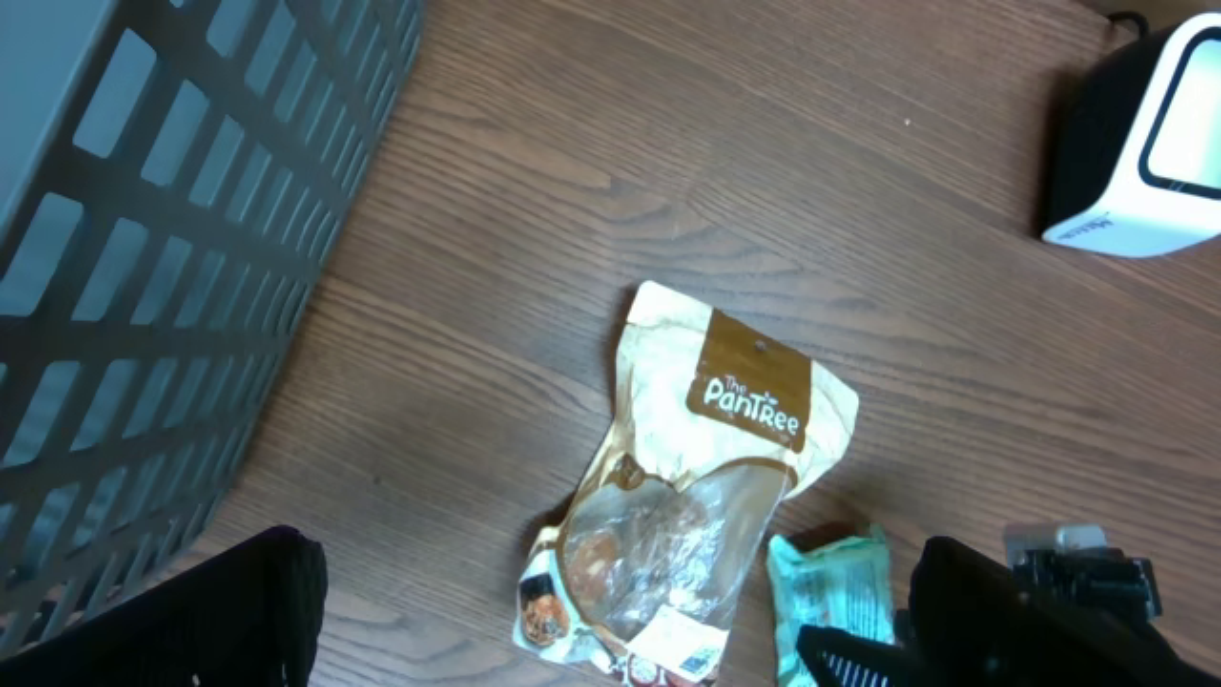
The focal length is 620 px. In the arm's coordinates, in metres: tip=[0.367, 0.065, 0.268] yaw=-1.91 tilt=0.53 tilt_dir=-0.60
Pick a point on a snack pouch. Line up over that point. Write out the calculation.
Snack pouch: at (735, 413)
Where the gripper would land: (540, 426)
Error right in the picture ≈ 0.101 m
Error up in the picture ≈ 0.010 m
Picture right, in the arm's axes = (cos(yaw), sin(yaw)) = (cos(-1.91), sin(-1.91)) = (-0.333, -0.943)
Picture up, in the arm's axes = (-sin(yaw), cos(yaw)) = (0.943, -0.333)
Move = error right × picture right + error up × picture up = 0.101 × (-0.333, -0.943) + 0.010 × (0.943, -0.333) = (-0.024, -0.099) m
New position = tip + move = (0.367, 0.065) + (-0.024, -0.099) = (0.343, -0.034) m
Length of the move = √((-0.024)² + (-0.099)²) = 0.102 m
Lined up before the move (within 0.02 m)? 0.102 ≥ 0.02, so no
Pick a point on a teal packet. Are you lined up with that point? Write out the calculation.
Teal packet: at (832, 579)
Where the gripper would land: (540, 426)
Error right in the picture ≈ 0.167 m
Error up in the picture ≈ -0.085 m
Picture right, in the arm's axes = (cos(yaw), sin(yaw)) = (cos(-1.91), sin(-1.91)) = (-0.333, -0.943)
Picture up, in the arm's axes = (-sin(yaw), cos(yaw)) = (0.943, -0.333)
Move = error right × picture right + error up × picture up = 0.167 × (-0.333, -0.943) + (-0.085) × (0.943, -0.333) = (-0.136, -0.129) m
New position = tip + move = (0.367, 0.065) + (-0.136, -0.129) = (0.231, -0.064) m
Length of the move = √((-0.136)² + (-0.129)²) = 0.187 m
Lined up (within 0.02 m)? 0.187 ≥ 0.02, so no
